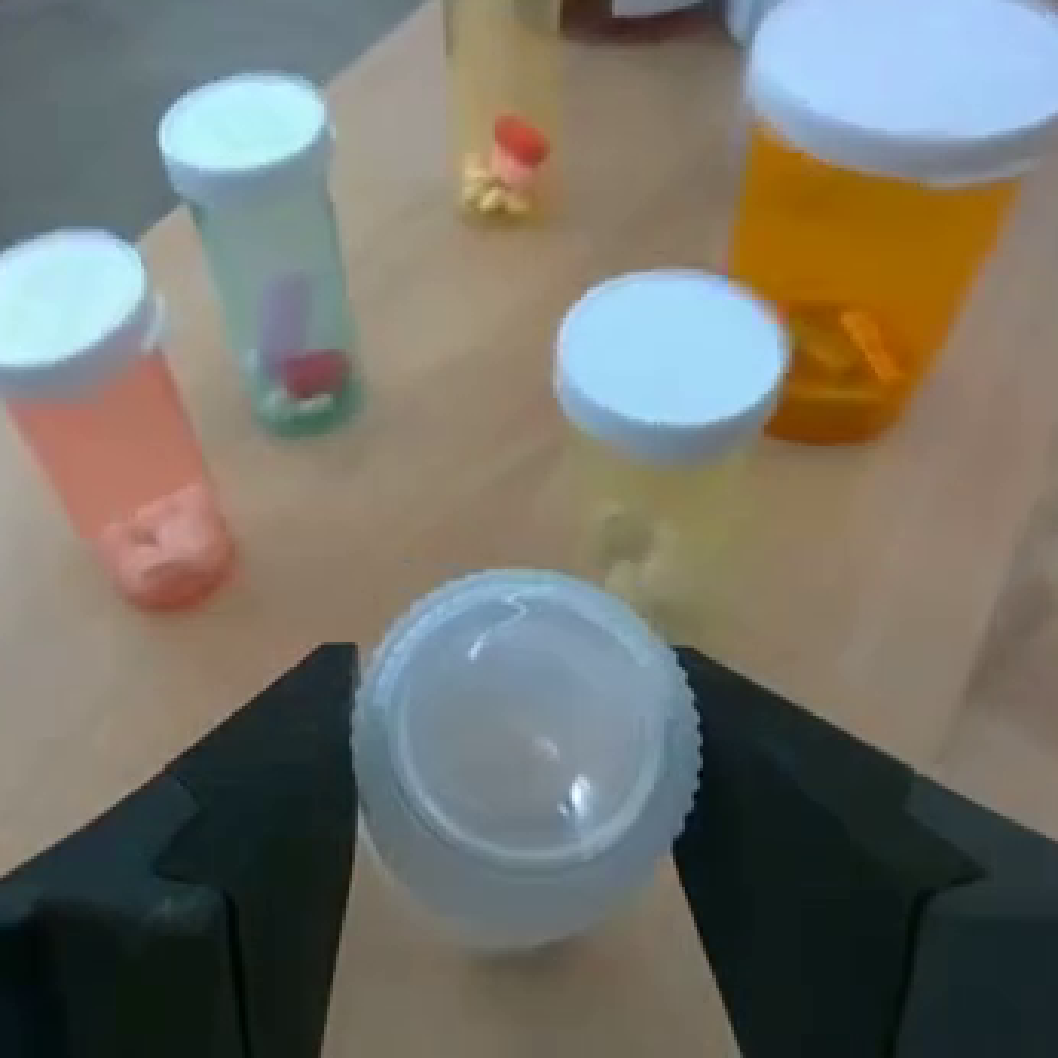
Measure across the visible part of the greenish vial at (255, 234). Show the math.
True span: about 6.5 cm
Endpoints: (238, 74), (277, 433)
Span in the image = sqrt((277 - 238)^2 + (433 - 74)^2) = 361 px
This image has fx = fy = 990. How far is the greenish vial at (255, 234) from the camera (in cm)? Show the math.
Depth = focal length * true span / span in the image = 990 * 6.5 / 361 = 17.8 cm
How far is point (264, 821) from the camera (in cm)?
6.7
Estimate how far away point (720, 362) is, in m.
0.118
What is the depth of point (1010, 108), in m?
0.137
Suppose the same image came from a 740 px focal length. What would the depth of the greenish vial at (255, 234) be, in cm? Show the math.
Depth = focal length * true span / span in the image = 740 * 6.5 / 361 = 13.3 cm
